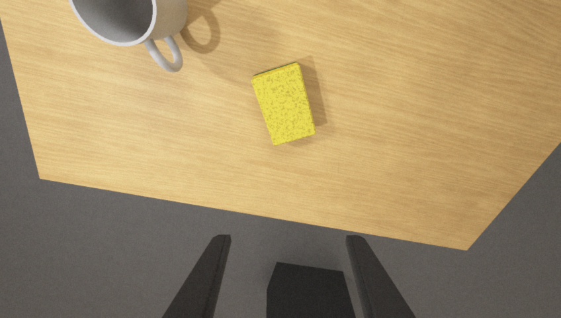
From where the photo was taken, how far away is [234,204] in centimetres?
45.1

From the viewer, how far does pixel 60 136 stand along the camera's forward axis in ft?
1.241

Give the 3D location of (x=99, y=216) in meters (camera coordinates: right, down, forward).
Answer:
(-1.153, 0.369, 1.614)

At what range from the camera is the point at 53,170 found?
40.6 cm

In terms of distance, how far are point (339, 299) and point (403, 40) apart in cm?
180.8

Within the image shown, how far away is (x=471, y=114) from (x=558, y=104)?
12.8 cm

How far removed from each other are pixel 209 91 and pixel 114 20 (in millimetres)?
125

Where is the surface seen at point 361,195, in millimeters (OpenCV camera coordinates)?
(144, 64, 450)

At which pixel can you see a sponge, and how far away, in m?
(284,103), 0.334 m

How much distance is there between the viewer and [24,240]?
1690mm

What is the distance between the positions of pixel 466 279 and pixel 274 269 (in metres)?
1.569

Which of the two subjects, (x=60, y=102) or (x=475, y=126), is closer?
(x=60, y=102)

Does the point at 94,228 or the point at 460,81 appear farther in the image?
the point at 94,228

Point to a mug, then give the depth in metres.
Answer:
(135, 22), 0.306 metres

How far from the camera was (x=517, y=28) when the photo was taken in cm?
32.6

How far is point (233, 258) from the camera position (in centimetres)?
184.1

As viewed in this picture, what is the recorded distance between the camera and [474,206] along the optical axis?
472mm

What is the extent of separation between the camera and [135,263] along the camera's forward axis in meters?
1.835
